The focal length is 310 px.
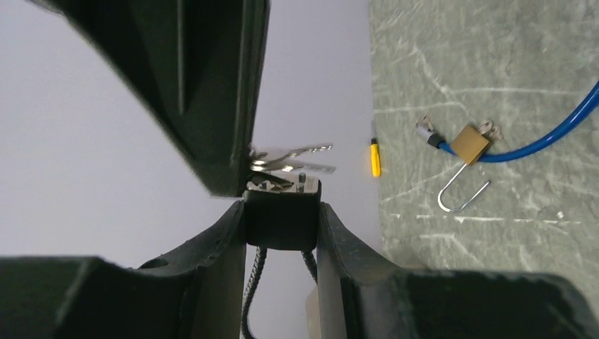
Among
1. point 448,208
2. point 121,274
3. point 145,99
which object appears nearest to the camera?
point 121,274

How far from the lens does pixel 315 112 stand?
784 mm

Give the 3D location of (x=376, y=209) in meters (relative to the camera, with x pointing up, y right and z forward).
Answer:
(-0.099, 0.202, 0.797)

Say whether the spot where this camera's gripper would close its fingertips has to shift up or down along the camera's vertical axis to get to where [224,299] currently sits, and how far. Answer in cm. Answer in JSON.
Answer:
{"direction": "down", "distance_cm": 2.0}

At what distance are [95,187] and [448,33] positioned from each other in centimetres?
75.3

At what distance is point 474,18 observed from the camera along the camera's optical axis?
0.483 m

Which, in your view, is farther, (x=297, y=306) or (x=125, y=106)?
(x=297, y=306)

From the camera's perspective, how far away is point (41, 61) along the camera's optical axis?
618 mm

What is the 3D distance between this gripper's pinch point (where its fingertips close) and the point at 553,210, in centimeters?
38.2

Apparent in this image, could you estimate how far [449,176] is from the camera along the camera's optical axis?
54.0cm

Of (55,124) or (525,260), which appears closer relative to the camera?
(525,260)

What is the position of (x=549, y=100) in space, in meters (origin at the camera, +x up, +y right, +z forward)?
(0.087, 0.307, 0.370)

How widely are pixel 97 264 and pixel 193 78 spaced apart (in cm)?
8.5

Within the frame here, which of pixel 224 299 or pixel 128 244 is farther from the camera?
pixel 128 244

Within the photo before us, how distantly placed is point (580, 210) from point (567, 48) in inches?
7.33

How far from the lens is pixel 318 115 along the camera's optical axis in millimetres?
784

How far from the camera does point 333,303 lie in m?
0.080

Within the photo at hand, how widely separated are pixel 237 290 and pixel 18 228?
71.3 centimetres

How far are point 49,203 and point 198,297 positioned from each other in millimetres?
722

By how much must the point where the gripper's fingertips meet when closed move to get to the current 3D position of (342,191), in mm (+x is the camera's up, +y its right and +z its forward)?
(-34, 117, 630)

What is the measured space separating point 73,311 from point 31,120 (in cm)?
77.5

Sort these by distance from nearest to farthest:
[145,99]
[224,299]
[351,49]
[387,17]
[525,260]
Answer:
[224,299]
[145,99]
[525,260]
[387,17]
[351,49]

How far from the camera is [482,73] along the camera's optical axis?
1.538 ft

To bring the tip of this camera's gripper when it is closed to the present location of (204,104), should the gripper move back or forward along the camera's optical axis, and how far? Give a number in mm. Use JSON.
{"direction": "back", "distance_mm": 38}

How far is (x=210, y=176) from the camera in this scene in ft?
0.382

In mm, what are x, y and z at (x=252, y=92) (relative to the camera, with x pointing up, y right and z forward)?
(30, -17, 114)

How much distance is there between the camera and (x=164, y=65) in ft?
0.355
